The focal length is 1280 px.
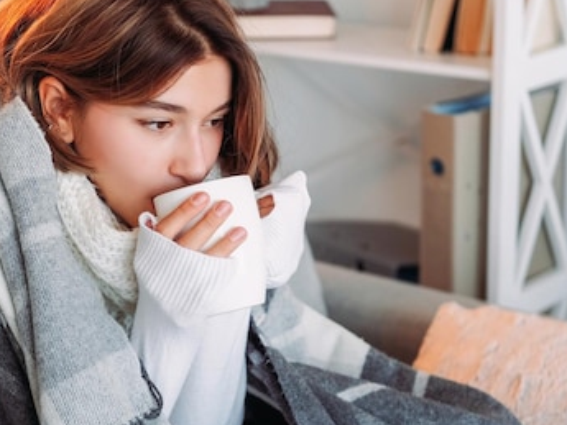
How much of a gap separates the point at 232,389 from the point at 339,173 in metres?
1.21

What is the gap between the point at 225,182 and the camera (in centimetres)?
104

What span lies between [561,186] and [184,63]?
3.29ft

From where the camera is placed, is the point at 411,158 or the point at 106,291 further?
the point at 411,158

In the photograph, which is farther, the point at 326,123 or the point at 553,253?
the point at 326,123

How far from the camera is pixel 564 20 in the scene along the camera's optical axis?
178cm

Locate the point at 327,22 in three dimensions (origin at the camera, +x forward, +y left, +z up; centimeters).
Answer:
(199, -7, 30)

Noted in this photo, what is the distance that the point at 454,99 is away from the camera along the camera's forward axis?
2.04 m

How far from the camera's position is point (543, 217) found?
1.88 meters

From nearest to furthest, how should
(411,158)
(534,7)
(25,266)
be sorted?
(25,266), (534,7), (411,158)

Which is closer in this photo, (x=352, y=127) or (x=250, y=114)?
(x=250, y=114)

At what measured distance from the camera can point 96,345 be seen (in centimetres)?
102

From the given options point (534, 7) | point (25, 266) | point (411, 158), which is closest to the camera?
point (25, 266)

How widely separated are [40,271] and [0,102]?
0.52ft

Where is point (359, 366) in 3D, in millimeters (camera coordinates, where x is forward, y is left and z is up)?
(1339, -79, -162)

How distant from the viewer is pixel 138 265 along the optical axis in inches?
40.1

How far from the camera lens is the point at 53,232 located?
1043mm

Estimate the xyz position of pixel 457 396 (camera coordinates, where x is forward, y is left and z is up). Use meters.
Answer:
(1.30, -0.18, -0.19)

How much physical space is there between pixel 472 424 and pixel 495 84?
0.61 metres

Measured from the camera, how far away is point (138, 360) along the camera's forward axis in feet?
3.43

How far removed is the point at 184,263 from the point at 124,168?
0.12 meters

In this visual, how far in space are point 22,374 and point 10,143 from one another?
0.19 metres

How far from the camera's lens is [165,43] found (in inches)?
41.0
